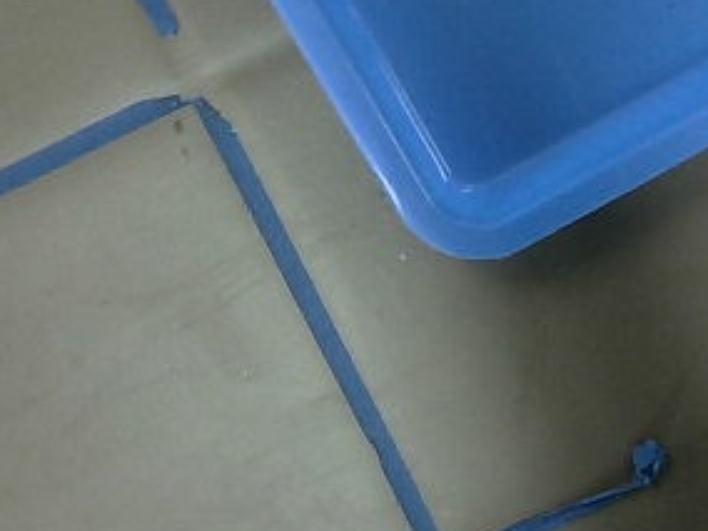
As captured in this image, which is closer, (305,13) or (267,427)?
(305,13)

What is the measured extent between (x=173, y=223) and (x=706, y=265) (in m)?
0.232

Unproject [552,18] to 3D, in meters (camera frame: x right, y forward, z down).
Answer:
(0.083, 0.472, -0.103)

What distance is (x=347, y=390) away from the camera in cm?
52.2

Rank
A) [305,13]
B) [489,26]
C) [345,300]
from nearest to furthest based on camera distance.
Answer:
[305,13], [489,26], [345,300]

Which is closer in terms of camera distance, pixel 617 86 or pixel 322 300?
pixel 617 86

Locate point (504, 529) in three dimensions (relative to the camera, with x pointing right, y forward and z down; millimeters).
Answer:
(69, 534, 119)

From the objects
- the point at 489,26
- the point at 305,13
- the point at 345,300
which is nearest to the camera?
the point at 305,13

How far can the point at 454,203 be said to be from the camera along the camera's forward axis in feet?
1.562

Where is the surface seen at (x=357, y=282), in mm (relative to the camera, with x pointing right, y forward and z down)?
(2, 509, 7)

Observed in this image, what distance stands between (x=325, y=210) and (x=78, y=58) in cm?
12.1

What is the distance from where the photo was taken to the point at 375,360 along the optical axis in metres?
0.517

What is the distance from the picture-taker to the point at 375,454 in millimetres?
529

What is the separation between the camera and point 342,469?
0.532m

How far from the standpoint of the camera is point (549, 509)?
1.741 ft

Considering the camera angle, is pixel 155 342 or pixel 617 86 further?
pixel 155 342

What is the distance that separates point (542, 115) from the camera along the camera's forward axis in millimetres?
483

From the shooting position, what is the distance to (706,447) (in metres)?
0.518

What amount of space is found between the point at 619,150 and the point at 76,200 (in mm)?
231

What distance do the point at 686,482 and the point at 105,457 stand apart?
26.0cm

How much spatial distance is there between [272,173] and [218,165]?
0.023 metres

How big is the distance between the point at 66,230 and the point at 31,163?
32mm

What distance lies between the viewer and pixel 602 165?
1.514 ft
